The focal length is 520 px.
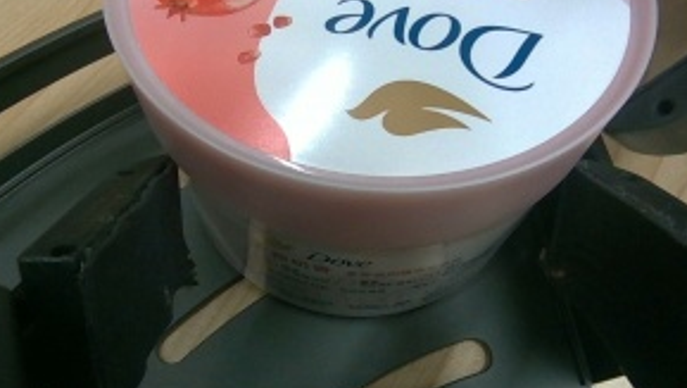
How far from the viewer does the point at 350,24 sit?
0.084m

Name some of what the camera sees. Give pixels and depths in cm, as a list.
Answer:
- tub (376,39): 8.2 cm

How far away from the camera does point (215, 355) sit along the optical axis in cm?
12.8

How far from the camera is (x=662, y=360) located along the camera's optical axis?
0.073 meters

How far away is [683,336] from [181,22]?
0.086 metres

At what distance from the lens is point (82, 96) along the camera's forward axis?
0.151 m

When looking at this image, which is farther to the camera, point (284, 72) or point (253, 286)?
point (253, 286)

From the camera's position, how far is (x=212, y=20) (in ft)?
0.274

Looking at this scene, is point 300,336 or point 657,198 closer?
point 657,198

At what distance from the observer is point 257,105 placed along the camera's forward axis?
0.076 m

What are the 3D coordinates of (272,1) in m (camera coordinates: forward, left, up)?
(0.085, 0.012, 0.033)

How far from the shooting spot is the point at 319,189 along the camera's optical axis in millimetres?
73

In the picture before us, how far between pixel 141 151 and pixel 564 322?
0.413 feet

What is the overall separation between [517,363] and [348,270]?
0.059 m

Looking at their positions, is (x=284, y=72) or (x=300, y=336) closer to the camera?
(x=284, y=72)

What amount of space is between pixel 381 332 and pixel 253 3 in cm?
8.5

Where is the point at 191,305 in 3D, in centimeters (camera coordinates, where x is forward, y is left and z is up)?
(13.3, 3.9, -2.9)

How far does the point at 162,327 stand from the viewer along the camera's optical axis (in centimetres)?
8.8
